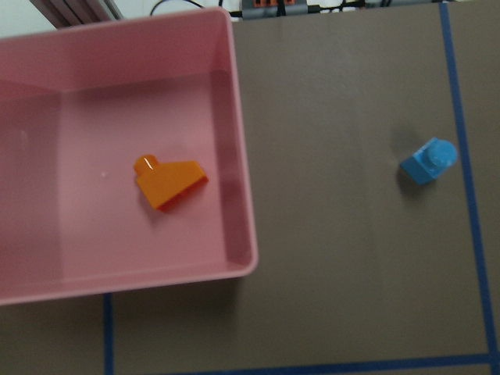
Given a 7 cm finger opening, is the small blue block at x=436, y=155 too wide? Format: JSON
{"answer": false}
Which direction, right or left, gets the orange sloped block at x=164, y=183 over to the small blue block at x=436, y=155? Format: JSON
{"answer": "right"}
